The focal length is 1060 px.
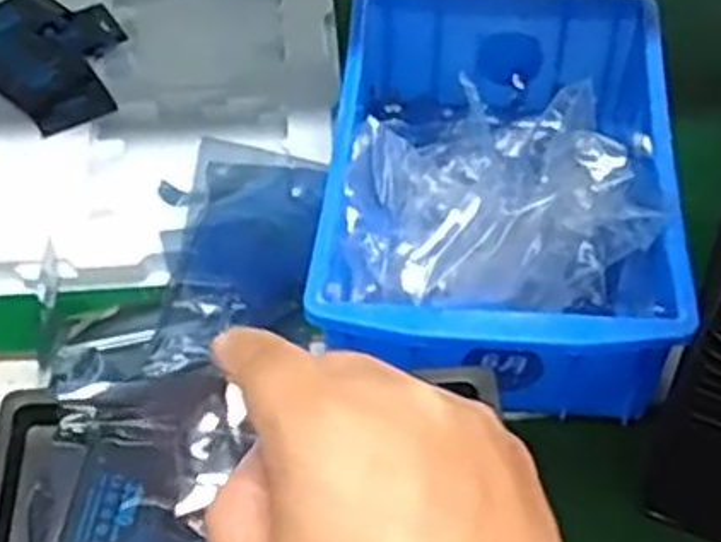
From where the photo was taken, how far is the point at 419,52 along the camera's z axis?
50.4 centimetres

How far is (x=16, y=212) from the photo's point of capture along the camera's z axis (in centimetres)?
46.7

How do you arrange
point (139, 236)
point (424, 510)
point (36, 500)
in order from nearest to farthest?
point (424, 510), point (36, 500), point (139, 236)

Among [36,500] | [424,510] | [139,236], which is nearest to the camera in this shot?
[424,510]

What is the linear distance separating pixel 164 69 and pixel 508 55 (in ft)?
0.580

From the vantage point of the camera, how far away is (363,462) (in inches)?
8.86

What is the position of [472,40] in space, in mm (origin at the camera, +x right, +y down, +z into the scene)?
(52, -107, 500)

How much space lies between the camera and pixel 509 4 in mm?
489

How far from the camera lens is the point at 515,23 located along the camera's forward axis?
494 millimetres

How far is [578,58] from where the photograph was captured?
1.630 feet

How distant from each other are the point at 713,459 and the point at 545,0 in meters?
0.228

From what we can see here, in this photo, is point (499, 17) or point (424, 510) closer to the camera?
point (424, 510)

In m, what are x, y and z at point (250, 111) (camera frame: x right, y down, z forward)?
(-0.053, -0.076, 0.519)

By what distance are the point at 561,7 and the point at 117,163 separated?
0.215 meters

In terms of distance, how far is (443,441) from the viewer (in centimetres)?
23.4

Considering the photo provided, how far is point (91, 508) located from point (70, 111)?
23.7 cm

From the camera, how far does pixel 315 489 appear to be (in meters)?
0.226

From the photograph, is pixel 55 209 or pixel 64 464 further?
pixel 55 209

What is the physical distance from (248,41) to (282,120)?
0.069 m

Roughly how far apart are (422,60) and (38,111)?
0.592 ft

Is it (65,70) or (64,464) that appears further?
(65,70)

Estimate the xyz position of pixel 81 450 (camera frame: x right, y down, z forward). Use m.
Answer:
(-0.089, 0.057, 0.336)

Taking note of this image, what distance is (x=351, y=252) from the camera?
15.87 inches
